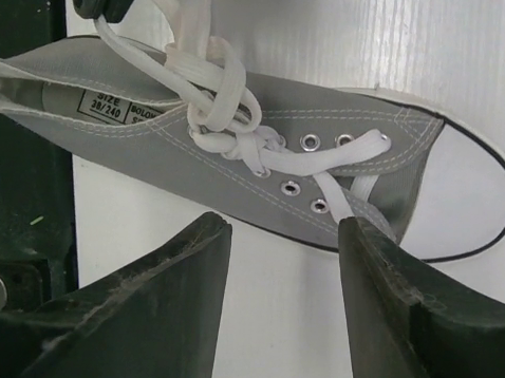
**is it lined up with the shoe at (294, 154) within 32 millimeters or not
Reply YES or NO.**
YES

**Is the white rubber toe cap less than 60 millimeters away from the gripper tips or not? Reply YES or NO.**
NO

